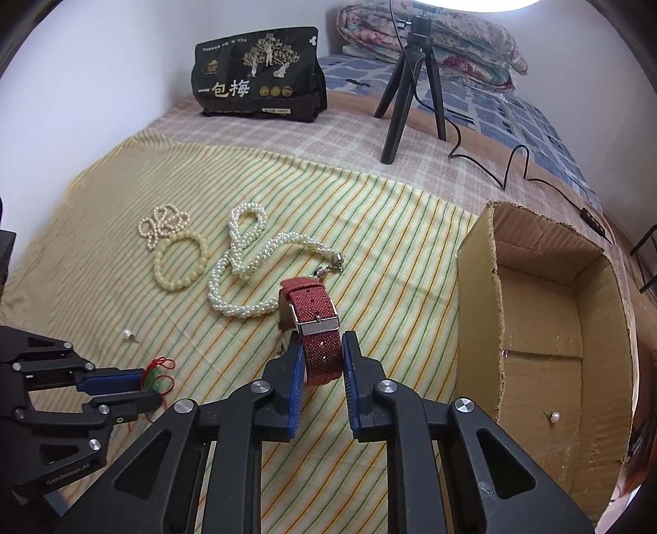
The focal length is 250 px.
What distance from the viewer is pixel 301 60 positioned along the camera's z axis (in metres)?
0.255

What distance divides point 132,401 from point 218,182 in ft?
0.728

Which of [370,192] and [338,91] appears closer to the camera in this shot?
[370,192]

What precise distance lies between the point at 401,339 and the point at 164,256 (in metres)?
0.208

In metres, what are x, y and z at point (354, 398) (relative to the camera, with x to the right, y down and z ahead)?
(0.010, 0.040, 0.074)

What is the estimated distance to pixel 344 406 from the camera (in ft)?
0.451

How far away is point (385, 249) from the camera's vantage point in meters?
0.197

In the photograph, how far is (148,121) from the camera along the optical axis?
36.6 cm

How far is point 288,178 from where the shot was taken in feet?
0.807

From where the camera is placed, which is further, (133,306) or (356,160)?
(356,160)

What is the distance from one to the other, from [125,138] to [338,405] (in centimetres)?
57.7

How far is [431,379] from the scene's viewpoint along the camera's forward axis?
142 millimetres

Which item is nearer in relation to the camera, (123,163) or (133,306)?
(133,306)

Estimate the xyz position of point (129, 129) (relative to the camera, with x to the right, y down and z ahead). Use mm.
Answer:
(-395, -292, 335)

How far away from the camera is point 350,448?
12.3 centimetres

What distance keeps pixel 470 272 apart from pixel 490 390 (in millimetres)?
85

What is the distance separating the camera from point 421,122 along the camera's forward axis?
1.104 ft

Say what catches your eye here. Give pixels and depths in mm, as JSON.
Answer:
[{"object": "tripod", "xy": [408, 85], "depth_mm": 221}, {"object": "black bag", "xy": [263, 86], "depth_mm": 293}]
